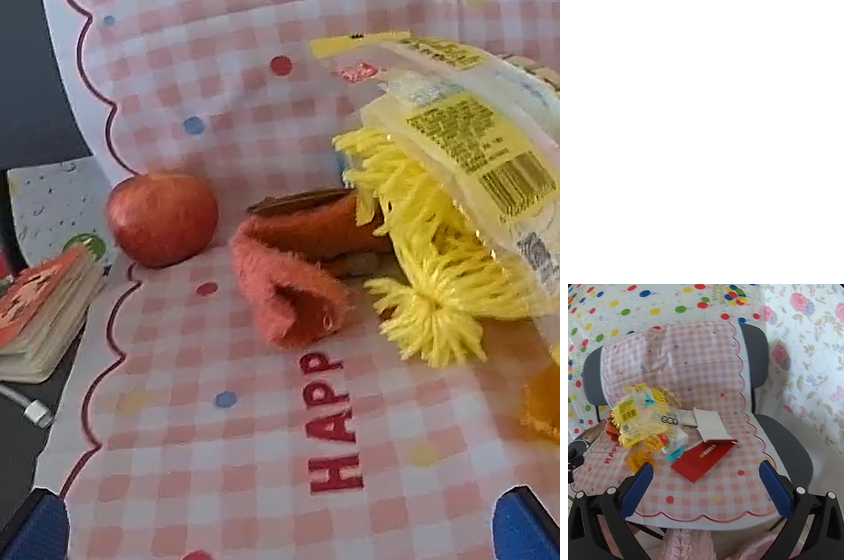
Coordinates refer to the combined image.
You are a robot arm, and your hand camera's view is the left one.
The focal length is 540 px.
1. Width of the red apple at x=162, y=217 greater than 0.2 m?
No.
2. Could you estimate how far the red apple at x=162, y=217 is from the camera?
The camera is separated from the red apple at x=162, y=217 by 0.36 m.
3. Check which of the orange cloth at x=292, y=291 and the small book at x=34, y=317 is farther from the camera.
Between the small book at x=34, y=317 and the orange cloth at x=292, y=291, the one that lies farther from the camera is the small book.
